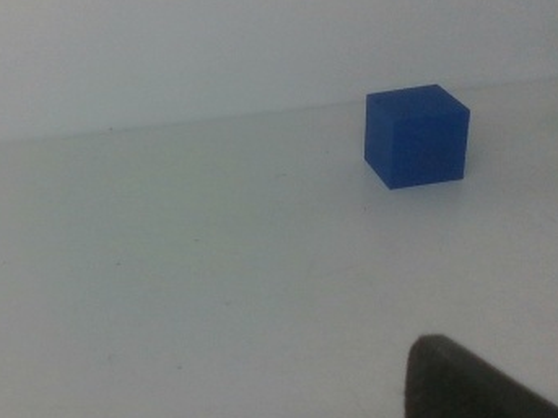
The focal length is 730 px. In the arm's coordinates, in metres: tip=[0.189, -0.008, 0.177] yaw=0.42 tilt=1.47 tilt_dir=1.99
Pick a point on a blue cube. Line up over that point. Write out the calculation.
Blue cube: at (415, 145)
Going straight down, the gripper lands: below the image
Error right in the image ≈ 0.153 m
Error up in the image ≈ 0.359 m
Image right, in the arm's axes = (cos(yaw), sin(yaw)) = (cos(0.42), sin(0.42)) = (0.913, 0.408)
Image up, in the arm's axes = (-sin(yaw), cos(yaw)) = (-0.408, 0.913)
Move = error right × image right + error up × image up = 0.153 × (0.913, 0.408) + 0.359 × (-0.408, 0.913) = (-0.007, 0.390) m
Goal = tip + move = (0.189, -0.008) + (-0.007, 0.390) = (0.182, 0.382) m
Distance to move = √((-0.007)² + 0.390²) = 0.390 m
Already lined up (within 0.02 m)? 0.390 ≥ 0.02, so no
